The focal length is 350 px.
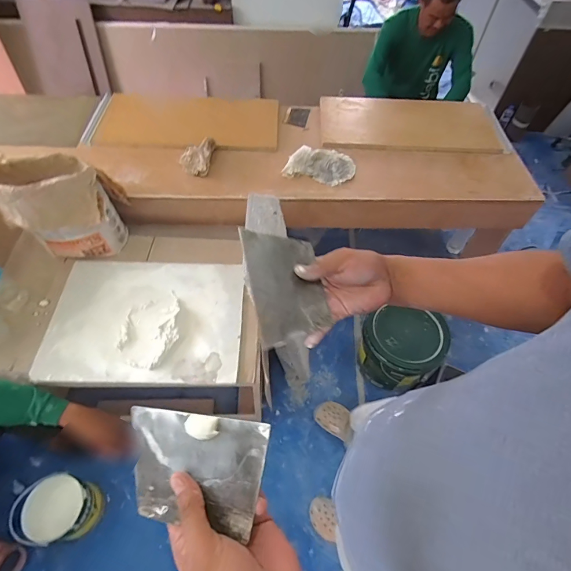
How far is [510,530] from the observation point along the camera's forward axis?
0.725ft

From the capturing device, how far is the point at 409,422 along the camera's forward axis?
0.384m

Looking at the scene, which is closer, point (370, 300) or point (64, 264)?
point (370, 300)

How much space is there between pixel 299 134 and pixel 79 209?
35.16 inches

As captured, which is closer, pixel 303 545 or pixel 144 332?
pixel 144 332

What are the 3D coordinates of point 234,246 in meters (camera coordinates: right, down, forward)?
(-0.172, -0.133, 1.200)

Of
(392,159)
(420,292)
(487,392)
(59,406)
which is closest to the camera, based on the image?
(487,392)

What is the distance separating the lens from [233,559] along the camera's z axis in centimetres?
26.6

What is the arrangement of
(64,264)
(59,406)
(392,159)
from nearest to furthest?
(59,406), (64,264), (392,159)

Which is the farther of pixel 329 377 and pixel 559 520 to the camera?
pixel 329 377

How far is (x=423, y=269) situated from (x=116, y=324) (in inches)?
35.19

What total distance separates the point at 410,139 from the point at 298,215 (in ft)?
1.917

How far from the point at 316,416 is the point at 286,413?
0.426 ft

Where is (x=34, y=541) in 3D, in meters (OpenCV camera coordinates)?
(-0.728, 0.741, 1.022)

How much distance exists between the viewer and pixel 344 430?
4.279ft

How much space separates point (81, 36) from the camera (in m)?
2.038

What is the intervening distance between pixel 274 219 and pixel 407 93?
5.496 feet

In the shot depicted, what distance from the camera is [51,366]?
941 mm

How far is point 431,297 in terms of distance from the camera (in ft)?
1.454

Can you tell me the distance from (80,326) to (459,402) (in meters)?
0.992

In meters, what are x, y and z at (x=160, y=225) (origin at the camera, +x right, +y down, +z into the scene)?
(-0.454, -0.217, 1.277)

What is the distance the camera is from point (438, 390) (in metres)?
0.370

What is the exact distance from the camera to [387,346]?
126.5 cm
